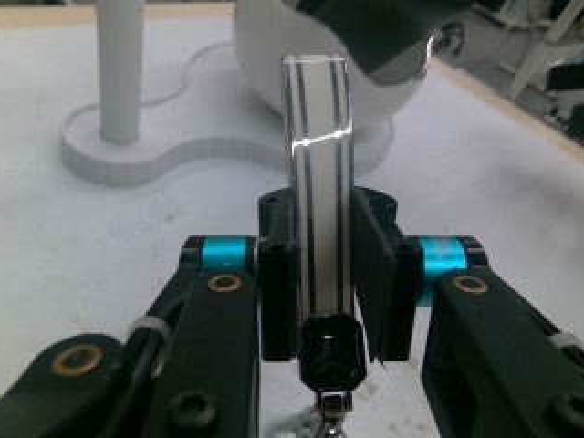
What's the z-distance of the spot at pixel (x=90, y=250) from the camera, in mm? 177 mm
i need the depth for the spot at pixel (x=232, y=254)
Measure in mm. 88 mm
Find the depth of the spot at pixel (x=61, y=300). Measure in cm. 15.8 cm
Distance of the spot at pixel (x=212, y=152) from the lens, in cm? 24.5 cm
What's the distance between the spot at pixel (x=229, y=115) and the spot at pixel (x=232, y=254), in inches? 7.5 in
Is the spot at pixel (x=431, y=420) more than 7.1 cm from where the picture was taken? Yes
